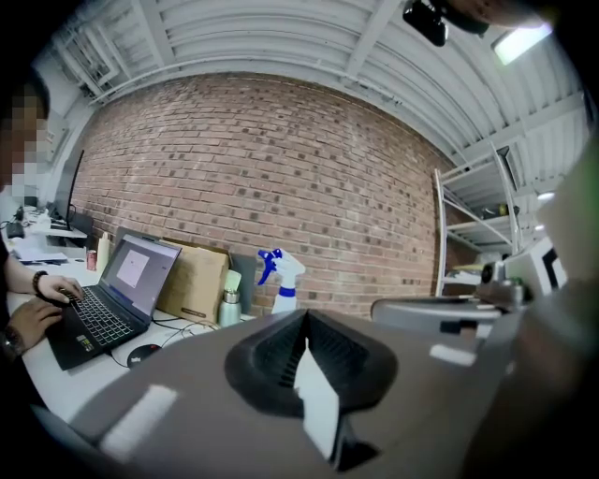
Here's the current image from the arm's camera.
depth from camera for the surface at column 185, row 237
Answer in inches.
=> 24.0
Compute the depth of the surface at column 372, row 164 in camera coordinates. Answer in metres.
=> 0.833
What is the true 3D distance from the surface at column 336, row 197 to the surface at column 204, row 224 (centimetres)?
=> 71.6
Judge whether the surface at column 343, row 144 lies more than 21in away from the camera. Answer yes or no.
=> Yes.
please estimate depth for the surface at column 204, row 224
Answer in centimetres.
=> 63.3
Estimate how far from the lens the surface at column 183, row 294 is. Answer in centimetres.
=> 38.5
